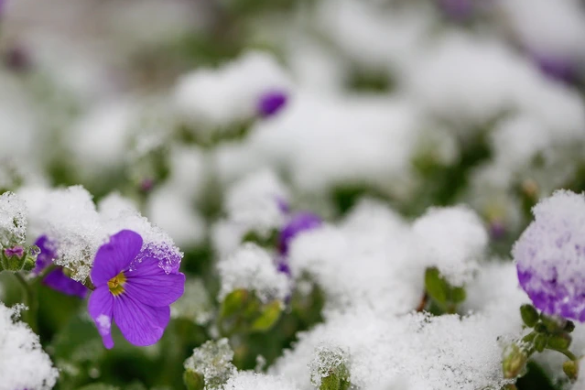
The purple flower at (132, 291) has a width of two centimetres.
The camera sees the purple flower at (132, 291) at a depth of nineteen centimetres.
